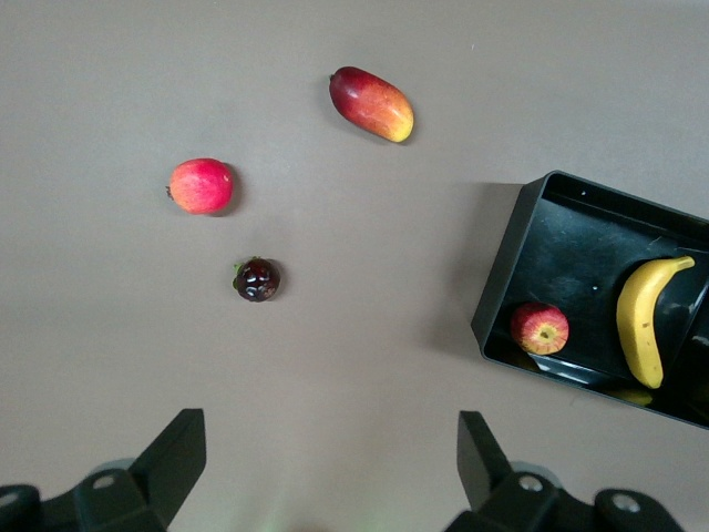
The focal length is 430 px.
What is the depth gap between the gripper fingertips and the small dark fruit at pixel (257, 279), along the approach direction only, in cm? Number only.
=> 41.7
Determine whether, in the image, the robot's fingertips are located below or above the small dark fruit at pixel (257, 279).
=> below
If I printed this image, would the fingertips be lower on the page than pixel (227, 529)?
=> no
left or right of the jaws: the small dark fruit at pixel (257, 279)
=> left
